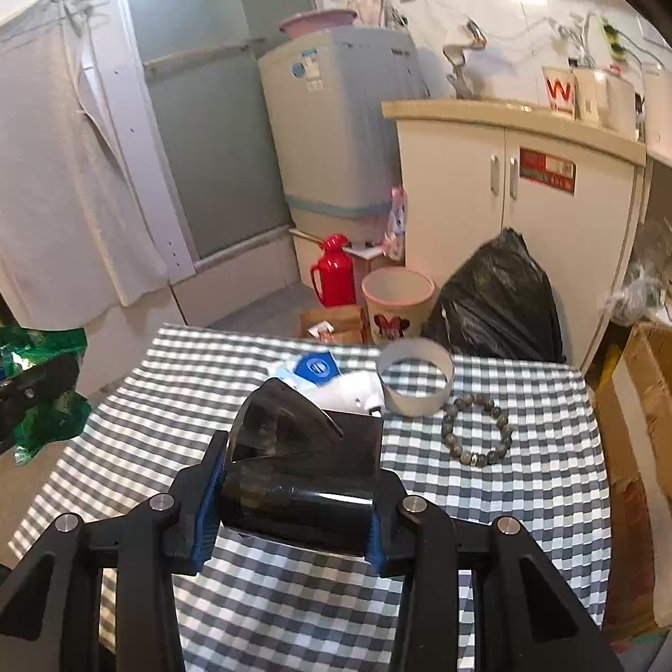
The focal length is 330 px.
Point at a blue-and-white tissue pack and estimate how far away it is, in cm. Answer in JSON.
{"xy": [315, 366], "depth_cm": 35.0}
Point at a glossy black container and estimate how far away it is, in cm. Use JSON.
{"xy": [304, 472], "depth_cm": 9.0}
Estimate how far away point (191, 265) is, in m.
1.27
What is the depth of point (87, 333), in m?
1.12
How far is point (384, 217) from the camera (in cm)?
103.2
